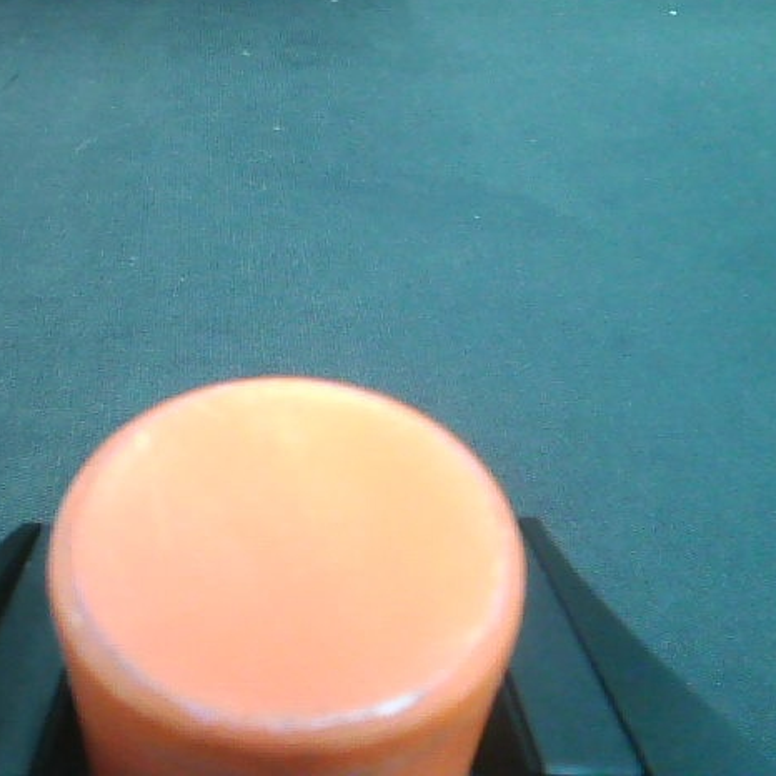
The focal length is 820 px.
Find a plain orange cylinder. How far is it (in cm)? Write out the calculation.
Pixel: (287, 563)
Edges: (49, 576), (523, 576)
Span in pixels = 523 - 49 = 474 px
Physical span ≈ 4.4 cm
Depth = focal length × physical span / span in pixels = 820 × 4.4 / 474 = 7.6 cm
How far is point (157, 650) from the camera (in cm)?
6.9
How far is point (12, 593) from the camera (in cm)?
9.4
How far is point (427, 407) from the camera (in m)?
0.449
